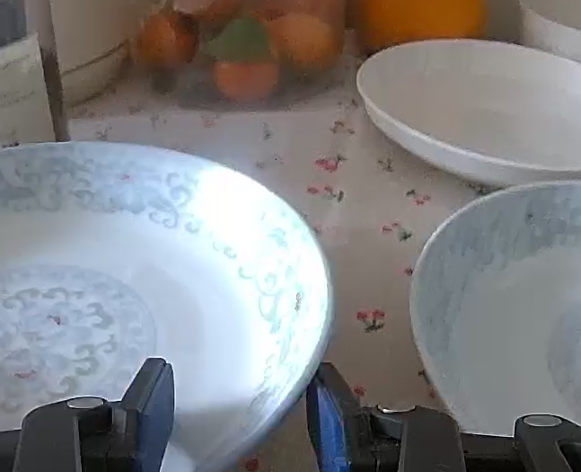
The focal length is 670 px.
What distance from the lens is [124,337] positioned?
177mm

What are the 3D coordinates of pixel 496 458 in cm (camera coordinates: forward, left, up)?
(8.6, -2.9, -3.1)

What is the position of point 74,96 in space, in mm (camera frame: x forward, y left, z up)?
(386, 130, 84)

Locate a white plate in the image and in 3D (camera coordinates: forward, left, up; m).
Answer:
(507, 115), at (0.399, -0.136, 0.074)

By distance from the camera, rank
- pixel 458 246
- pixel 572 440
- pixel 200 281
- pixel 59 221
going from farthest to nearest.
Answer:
1. pixel 458 246
2. pixel 59 221
3. pixel 200 281
4. pixel 572 440

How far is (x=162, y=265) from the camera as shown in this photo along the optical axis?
0.198 meters

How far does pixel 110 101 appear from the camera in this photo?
0.399 metres

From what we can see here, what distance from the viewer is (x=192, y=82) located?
38.5 centimetres

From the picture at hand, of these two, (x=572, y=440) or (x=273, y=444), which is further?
(x=273, y=444)

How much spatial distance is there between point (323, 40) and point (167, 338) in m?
0.268

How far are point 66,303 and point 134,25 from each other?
26.6 cm

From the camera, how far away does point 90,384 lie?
0.165 m

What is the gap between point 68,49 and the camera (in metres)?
0.367

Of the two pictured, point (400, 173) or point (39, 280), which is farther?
point (400, 173)

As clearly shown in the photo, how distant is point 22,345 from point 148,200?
0.063m

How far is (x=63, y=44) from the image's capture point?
1.192ft

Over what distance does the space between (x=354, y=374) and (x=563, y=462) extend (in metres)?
0.143

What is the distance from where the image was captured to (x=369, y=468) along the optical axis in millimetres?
94
